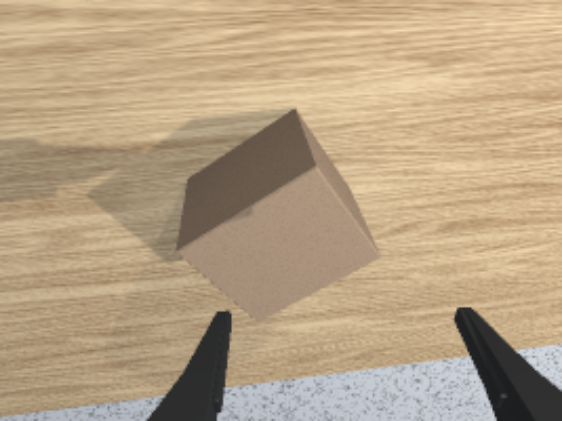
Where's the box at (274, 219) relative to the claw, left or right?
Left, as far as I can tell.
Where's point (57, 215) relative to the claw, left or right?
Left, as far as I can tell.
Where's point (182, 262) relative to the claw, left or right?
Left, as far as I can tell.
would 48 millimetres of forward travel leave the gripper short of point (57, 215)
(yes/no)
Yes
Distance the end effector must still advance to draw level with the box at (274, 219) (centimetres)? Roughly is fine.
About 6 centimetres, forward only.
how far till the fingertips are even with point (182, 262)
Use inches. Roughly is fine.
Point (182, 262) is 5 inches ahead.
